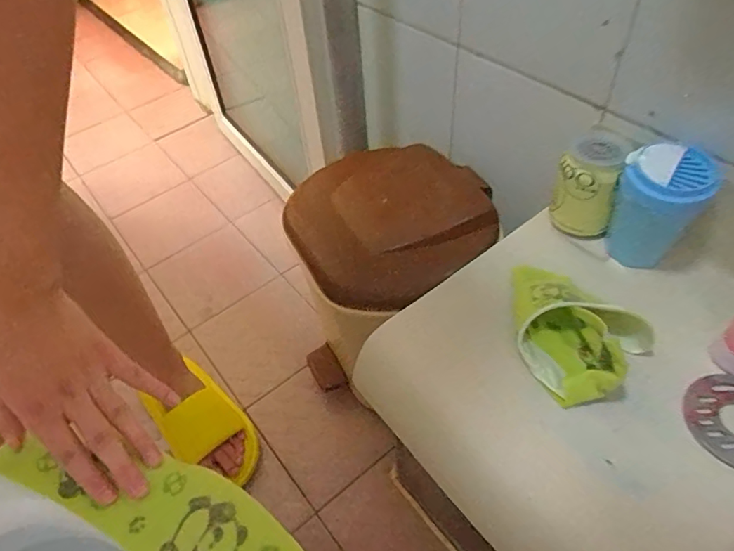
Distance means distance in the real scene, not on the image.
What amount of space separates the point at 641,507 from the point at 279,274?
780 mm

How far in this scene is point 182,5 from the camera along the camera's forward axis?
1.191 metres

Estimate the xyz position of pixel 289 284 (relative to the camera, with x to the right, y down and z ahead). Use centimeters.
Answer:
(-15.2, 1.9, 101.0)

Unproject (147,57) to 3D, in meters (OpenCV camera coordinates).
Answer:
(-0.685, -0.682, 1.605)

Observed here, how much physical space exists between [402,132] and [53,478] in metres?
0.630

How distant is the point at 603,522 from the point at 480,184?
1.398 ft

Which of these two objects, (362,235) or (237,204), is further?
(237,204)

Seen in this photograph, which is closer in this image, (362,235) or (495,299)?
(495,299)

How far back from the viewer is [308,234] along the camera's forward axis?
2.107 ft

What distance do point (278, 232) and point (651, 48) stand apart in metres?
0.789

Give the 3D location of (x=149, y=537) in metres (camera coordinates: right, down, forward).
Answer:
(-0.146, 0.177, 0.345)

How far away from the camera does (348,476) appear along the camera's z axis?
775 mm

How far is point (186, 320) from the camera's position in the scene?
987mm

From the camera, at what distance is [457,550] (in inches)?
27.02

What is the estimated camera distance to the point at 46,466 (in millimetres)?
381

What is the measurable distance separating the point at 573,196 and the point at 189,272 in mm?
795

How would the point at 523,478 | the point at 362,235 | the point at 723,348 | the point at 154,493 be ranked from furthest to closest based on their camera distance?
the point at 362,235 > the point at 723,348 > the point at 523,478 > the point at 154,493

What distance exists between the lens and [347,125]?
74.0 cm

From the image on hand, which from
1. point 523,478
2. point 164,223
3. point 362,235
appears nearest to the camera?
point 523,478

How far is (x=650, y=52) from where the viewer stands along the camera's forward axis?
1.494ft

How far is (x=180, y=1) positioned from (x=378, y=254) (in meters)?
0.979

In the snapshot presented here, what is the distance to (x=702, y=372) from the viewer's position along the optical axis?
44.1 cm

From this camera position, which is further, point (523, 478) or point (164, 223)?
point (164, 223)
